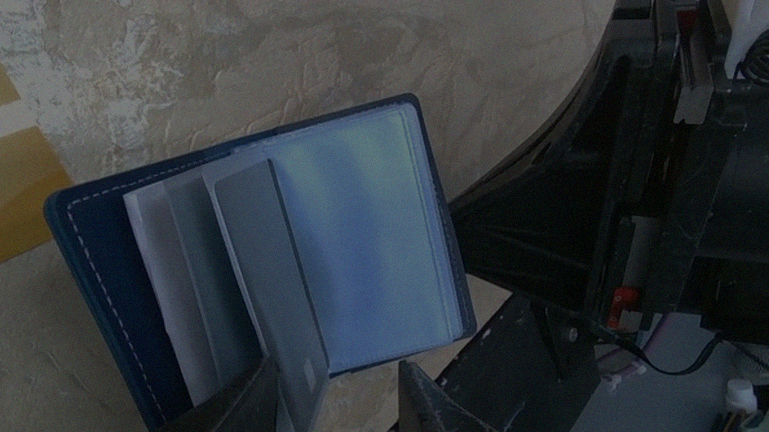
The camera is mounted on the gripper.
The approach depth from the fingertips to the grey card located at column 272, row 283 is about twenty-seven millimetres.
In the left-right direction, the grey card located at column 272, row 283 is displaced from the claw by twenty-one millimetres left.
